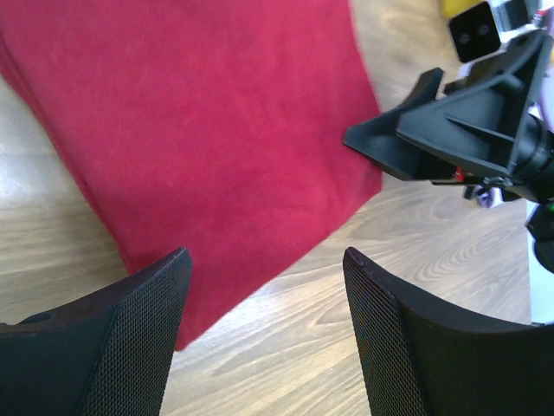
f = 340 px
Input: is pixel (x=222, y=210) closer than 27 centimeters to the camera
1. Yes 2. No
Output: 1
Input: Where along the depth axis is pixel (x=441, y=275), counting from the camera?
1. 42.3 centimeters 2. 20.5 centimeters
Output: 1
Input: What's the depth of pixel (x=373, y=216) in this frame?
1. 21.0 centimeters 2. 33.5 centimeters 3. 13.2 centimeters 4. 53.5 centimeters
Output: 2
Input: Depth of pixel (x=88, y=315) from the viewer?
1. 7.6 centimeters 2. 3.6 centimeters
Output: 1
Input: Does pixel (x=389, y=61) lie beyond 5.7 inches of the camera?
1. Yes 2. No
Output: 1
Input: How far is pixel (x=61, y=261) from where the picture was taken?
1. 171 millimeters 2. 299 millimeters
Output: 1
